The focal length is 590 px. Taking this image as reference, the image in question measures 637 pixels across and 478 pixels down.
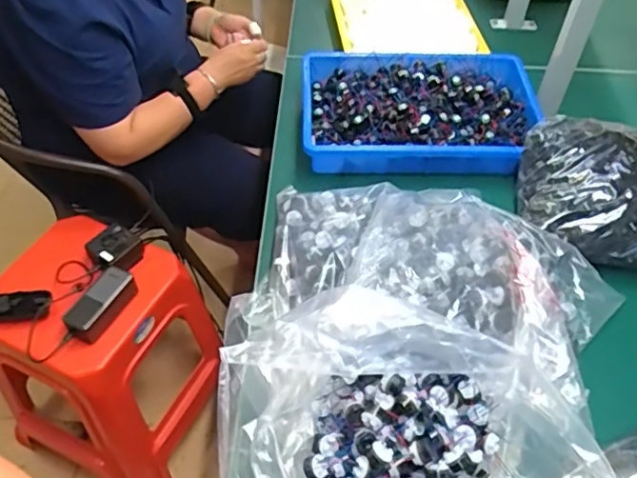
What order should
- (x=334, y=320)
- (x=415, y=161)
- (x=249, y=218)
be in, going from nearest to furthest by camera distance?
1. (x=334, y=320)
2. (x=415, y=161)
3. (x=249, y=218)

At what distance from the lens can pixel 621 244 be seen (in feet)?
2.466

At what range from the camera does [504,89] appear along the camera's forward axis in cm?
98.8

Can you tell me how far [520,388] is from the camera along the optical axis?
58.9 centimetres

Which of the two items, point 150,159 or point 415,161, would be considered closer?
point 415,161

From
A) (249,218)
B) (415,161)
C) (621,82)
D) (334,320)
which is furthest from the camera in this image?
(249,218)

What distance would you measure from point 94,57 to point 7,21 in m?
0.221

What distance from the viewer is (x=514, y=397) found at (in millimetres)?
585

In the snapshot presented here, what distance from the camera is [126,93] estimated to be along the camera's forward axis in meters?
1.068

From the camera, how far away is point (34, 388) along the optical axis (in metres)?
1.380

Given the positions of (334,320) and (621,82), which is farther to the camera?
(621,82)

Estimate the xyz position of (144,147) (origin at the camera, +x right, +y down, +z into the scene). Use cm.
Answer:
(-32.6, -17.2, 110.4)

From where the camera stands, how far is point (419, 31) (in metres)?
1.212

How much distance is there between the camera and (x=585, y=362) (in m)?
0.849

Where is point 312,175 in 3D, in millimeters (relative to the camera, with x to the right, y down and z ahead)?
(-9, -98, 908)

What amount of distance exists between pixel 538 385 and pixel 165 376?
117.6 cm

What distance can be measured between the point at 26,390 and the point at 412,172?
1059 millimetres

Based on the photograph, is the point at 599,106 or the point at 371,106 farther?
the point at 599,106

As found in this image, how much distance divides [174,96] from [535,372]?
81.6cm

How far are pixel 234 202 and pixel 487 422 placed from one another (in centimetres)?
83.6

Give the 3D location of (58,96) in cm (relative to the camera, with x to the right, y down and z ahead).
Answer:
(-46.4, -25.4, 105.2)

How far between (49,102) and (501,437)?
0.960 metres

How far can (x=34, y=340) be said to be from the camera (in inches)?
40.05
